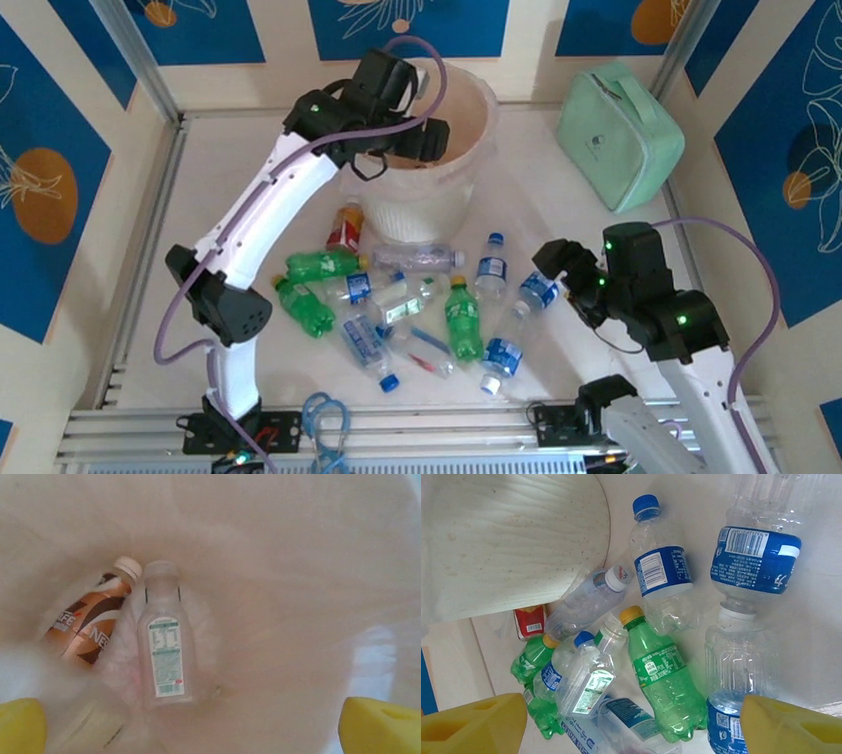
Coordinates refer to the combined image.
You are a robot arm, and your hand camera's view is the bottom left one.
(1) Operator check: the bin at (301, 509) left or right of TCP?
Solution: right
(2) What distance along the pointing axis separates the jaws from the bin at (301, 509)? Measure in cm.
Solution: 13.6 centimeters
